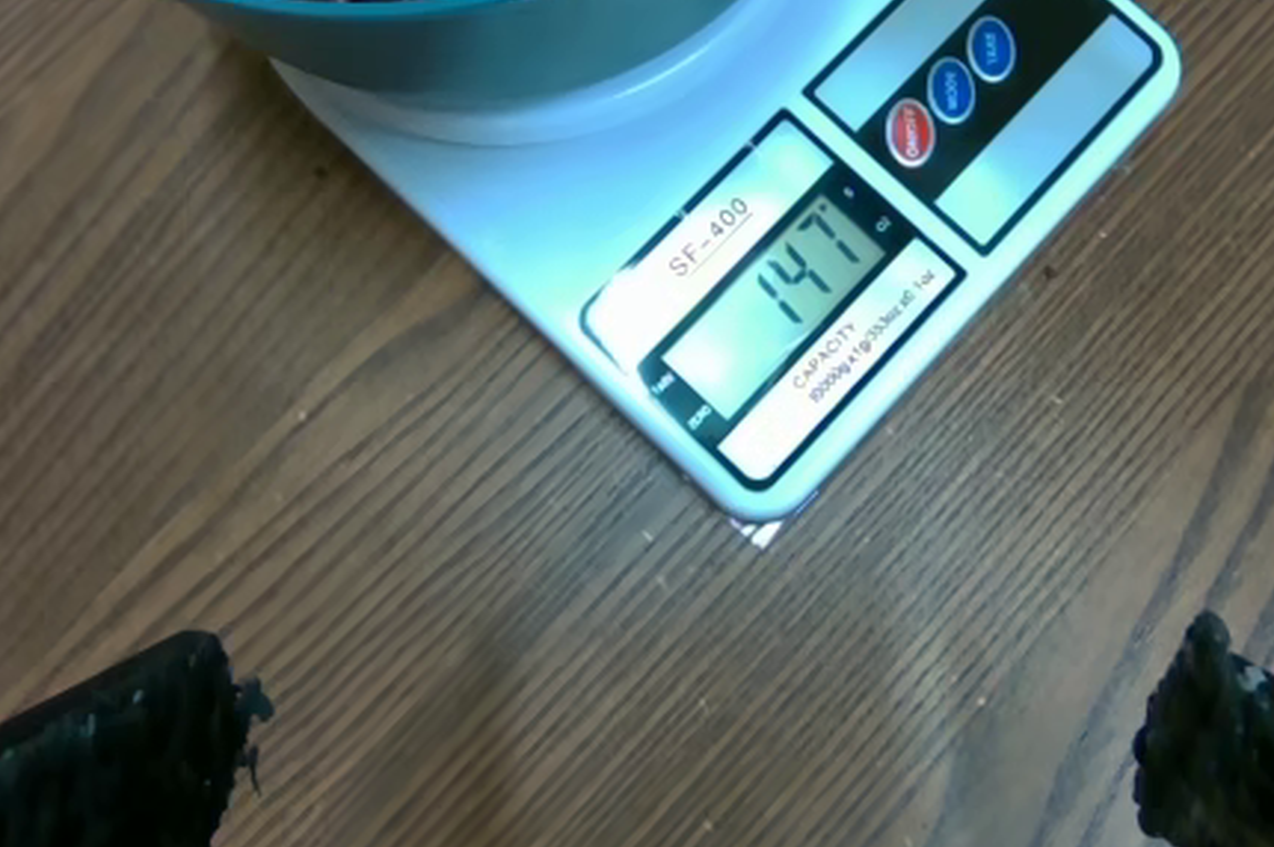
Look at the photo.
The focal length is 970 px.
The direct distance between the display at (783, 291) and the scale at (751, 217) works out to 0.7 inches.
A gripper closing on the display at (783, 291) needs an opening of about 0.8 inches.
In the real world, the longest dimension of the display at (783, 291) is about 2.0 inches.
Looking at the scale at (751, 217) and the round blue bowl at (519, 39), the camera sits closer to the round blue bowl.
